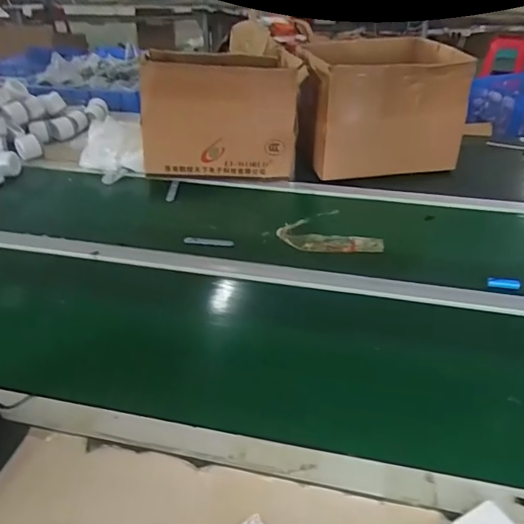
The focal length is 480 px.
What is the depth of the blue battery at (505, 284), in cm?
80.3
